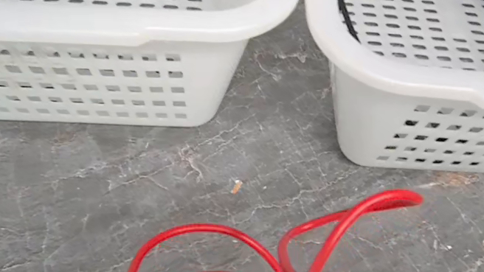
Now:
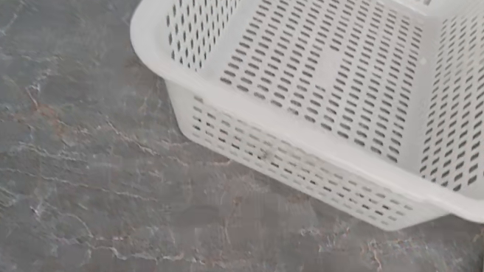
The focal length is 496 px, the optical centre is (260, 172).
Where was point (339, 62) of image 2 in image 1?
out of view
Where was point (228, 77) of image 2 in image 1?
out of view
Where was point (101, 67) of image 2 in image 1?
out of view
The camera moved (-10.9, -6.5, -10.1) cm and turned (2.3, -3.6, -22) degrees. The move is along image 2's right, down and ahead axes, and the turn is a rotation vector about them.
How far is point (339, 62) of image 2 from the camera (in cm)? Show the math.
In image 1: out of view, so can't triangulate
Depth ≈ 47.7 cm
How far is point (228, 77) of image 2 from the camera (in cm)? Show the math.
In image 1: out of view, so can't triangulate
Depth ≈ 42.9 cm
